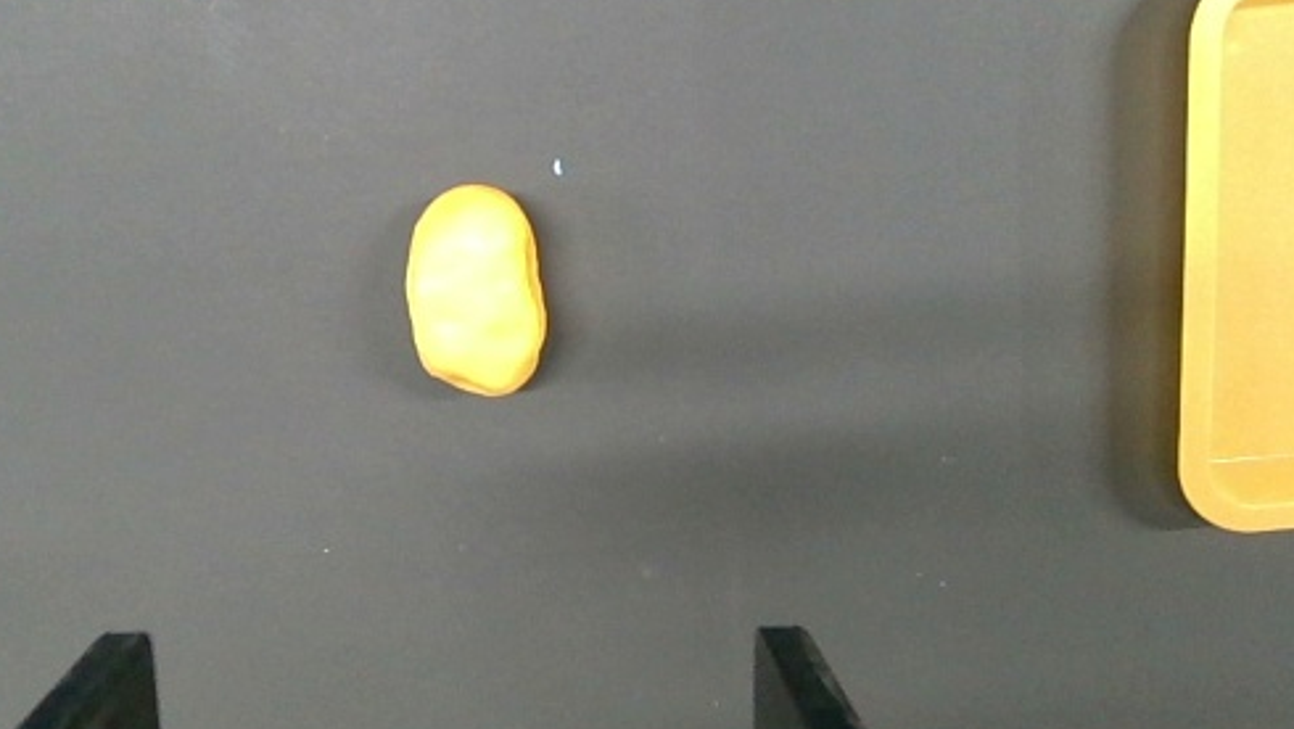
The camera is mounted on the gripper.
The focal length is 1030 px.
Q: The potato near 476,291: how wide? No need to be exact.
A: approximately 6 cm
